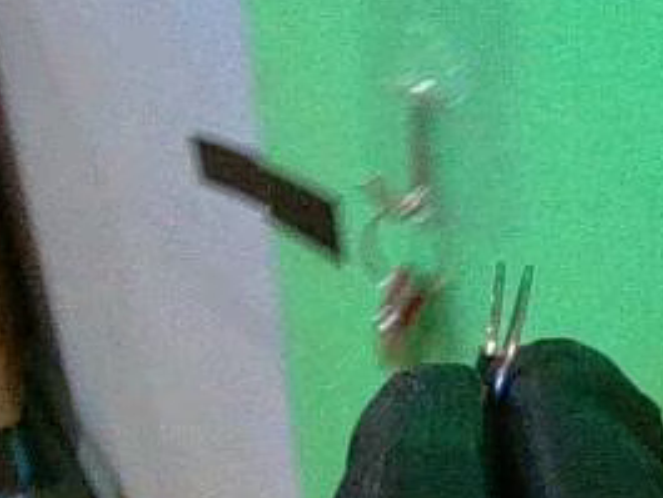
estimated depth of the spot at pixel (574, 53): 15.1 centimetres
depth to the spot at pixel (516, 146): 17.0 centimetres
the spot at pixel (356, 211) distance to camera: 23.5 centimetres
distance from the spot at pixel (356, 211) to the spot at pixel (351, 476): 16.0 centimetres
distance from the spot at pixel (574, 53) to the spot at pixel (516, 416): 8.1 centimetres
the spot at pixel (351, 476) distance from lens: 7.7 centimetres
